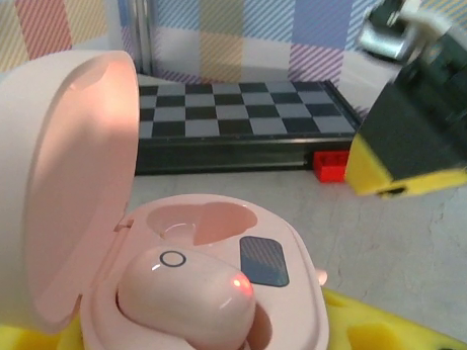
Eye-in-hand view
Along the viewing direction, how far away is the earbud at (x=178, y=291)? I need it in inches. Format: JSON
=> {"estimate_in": 2.3}
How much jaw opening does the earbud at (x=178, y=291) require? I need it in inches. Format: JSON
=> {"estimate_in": 0.6}
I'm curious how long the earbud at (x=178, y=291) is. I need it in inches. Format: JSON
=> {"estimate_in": 0.9}
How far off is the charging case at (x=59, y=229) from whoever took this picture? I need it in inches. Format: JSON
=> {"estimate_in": 2.9}
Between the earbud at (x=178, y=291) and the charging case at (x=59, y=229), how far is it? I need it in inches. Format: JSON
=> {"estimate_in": 1.1}
